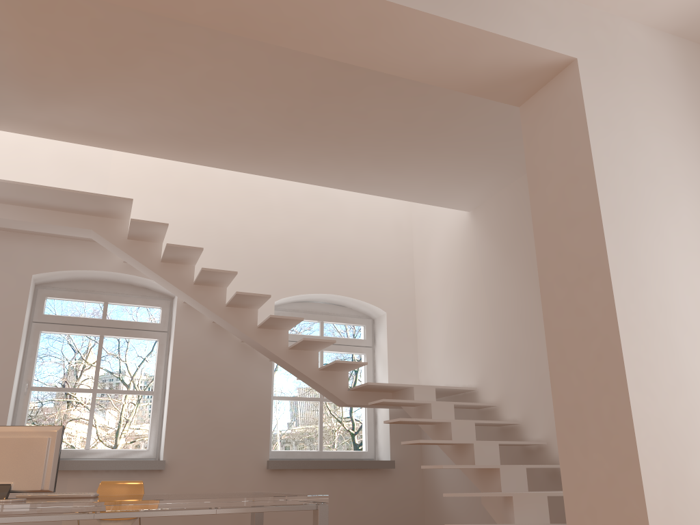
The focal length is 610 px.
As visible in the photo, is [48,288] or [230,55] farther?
[48,288]

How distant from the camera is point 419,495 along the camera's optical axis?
6338 millimetres

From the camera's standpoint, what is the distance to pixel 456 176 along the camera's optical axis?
17.8ft

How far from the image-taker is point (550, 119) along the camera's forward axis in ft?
11.2

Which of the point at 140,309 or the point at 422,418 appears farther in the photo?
the point at 140,309

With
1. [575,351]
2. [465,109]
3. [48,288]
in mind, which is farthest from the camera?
[48,288]

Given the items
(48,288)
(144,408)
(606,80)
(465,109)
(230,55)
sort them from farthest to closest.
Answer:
(144,408) → (48,288) → (465,109) → (230,55) → (606,80)

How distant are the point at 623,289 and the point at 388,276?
423 cm

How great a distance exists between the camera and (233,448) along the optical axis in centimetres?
577

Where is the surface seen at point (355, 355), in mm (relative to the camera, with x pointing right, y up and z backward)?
(85, -1360, -8834)

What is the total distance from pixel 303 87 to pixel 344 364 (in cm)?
243

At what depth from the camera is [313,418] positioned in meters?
8.31

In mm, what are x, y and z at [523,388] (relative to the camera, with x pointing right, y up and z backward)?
(1455, -1055, -5070)

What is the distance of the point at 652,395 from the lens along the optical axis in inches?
108

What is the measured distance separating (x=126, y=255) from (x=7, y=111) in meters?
1.48

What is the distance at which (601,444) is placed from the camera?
2.79 meters

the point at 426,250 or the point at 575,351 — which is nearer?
the point at 575,351

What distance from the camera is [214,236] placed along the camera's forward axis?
250 inches

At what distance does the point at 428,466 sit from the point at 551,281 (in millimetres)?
1694

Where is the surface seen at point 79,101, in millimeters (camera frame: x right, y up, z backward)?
(-1919, 1143, -4303)

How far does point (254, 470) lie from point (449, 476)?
1.90 metres

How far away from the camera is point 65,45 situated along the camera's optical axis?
374 cm

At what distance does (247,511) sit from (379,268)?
3.69m
